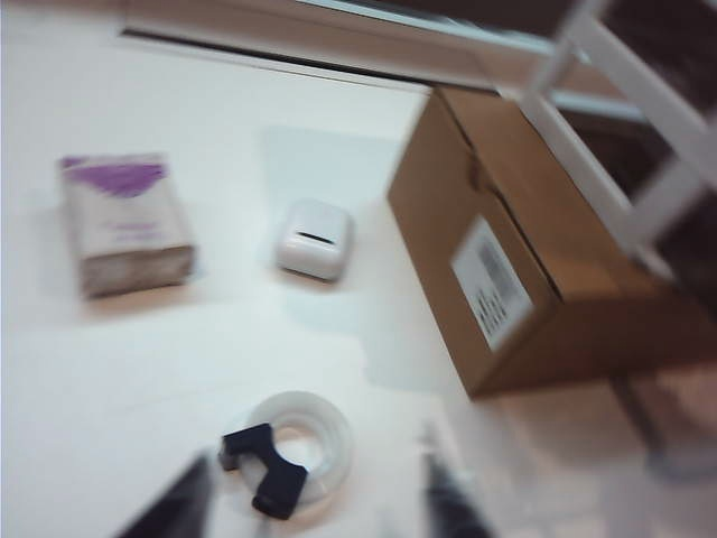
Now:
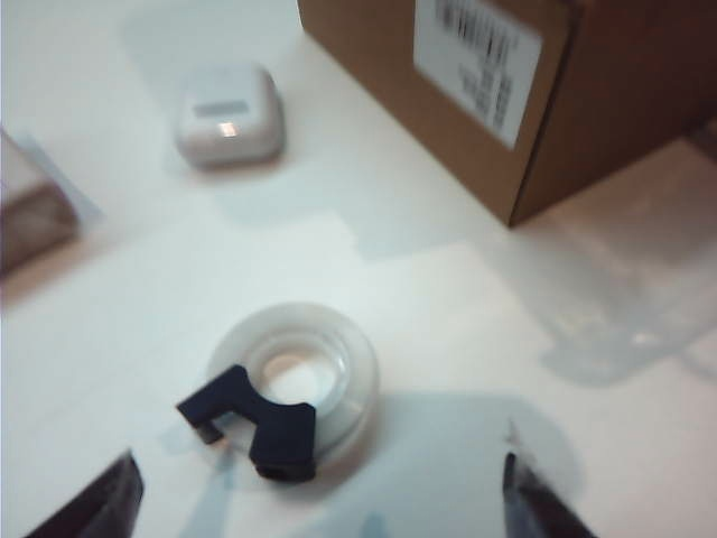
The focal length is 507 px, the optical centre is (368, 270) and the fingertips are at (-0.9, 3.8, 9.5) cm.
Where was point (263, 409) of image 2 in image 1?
[275, 460]
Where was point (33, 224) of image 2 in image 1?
[166, 267]
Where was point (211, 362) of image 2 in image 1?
[250, 414]
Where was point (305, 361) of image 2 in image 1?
[303, 437]
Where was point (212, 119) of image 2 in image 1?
[306, 243]
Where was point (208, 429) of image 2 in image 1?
[233, 460]
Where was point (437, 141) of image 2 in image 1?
[446, 320]
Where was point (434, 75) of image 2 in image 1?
[461, 281]
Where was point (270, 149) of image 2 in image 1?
[333, 276]
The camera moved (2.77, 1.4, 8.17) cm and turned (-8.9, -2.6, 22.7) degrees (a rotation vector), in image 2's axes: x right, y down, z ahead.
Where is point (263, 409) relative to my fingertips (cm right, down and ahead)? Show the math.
In image 1: (275, 460)
Lens distortion: small
Without the rotation = (275, 460) rotated by (8.9, 2.6, -22.7) degrees = (363, 391)
Disparity in x = 363 - 263 = 100 px
Pixels from centre = 363 - 368 = -5 px
Depth = (focal length × move right - pixels from centre × move ahead) / disparity = (507 × 2.77 - (-5) × 8.17) / 100 = (1404.39 - (-40.85)) / 100 = 1445.24 / 100 = 14.5 cm
Right of the camera = (x - centre x) × depth / focal length = (263 - 368) × 14.5 / 507 = -3.0 cm
Down from the camera = (y - centre y) × depth / focal length = (409 - 270) × 14.5 / 507 = 4.0 cm
Offset = (right, down, depth) - fingertips = (-3.0, 4.0, 14.5) - (-0.9, 3.8, 9.5) = (-2.1, 0.2, 5.0) cm
If I closed now, would that point be between the fingertips? no
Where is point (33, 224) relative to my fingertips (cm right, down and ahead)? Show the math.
In image 1: (166, 267)
Lens distortion: small
Without the rotation = (166, 267) rotated by (8.9, 2.6, -22.7) degrees = (190, 263)
Disparity in x = 190 - 33 = 157 px
Pixels from centre = 190 - 368 = -178 px
Depth = (focal length × move right - pixels from centre × move ahead) / disparity = (507 × 2.77 - (-178) × 8.17) / 157 = (1404.39 - (-1454.26)) / 157 = 2858.65 / 157 = 18.2 cm
Right of the camera = (x - centre x) × depth / focal length = (33 - 368) × 18.2 / 507 = -12.0 cm
Down from the camera = (y - centre y) × depth / focal length = (224 - 270) × 18.2 / 507 = -1.7 cm
Offset = (right, down, depth) - fingertips = (-12.0, -1.7, 18.2) - (-0.9, 3.8, 9.5) = (-11.1, -5.5, 8.7) cm
If I closed now, would that point be between the fingertips? no
